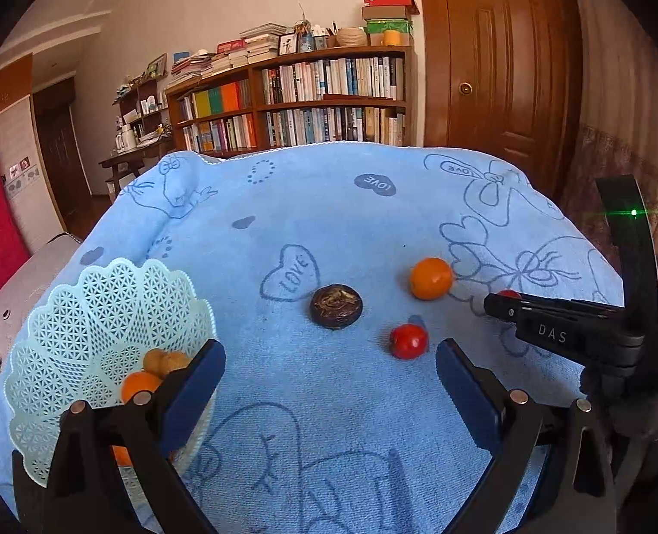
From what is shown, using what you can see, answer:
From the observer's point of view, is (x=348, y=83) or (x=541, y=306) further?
(x=348, y=83)

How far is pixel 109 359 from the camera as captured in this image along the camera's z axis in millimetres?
167

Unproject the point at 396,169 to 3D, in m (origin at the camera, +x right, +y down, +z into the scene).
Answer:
(0.124, -0.179, 0.452)

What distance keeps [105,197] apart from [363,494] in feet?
15.006

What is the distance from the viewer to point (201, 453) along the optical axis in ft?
0.412

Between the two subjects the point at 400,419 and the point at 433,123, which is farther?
the point at 433,123

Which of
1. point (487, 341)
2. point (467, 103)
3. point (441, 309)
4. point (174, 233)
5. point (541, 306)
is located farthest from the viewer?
point (467, 103)

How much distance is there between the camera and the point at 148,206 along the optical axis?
300mm

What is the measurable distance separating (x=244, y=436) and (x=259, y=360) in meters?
0.061

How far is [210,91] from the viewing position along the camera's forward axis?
1330mm

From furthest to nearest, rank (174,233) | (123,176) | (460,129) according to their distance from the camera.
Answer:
(123,176) > (460,129) > (174,233)

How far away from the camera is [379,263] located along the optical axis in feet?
0.873

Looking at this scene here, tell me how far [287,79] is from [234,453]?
4.877 ft

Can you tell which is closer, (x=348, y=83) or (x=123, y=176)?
(x=348, y=83)

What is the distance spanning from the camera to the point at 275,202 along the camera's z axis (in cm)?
37.1

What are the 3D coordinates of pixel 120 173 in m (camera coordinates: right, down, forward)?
(-2.243, -1.013, 2.073)

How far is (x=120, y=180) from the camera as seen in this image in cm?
209.4

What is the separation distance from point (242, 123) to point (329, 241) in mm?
1456

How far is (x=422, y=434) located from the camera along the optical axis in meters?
0.138

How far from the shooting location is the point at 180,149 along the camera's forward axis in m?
1.621

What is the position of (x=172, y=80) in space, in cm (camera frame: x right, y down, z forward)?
(-109.1, -130.6, 125.8)

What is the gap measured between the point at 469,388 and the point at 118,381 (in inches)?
9.60

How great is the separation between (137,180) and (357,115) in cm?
109.3
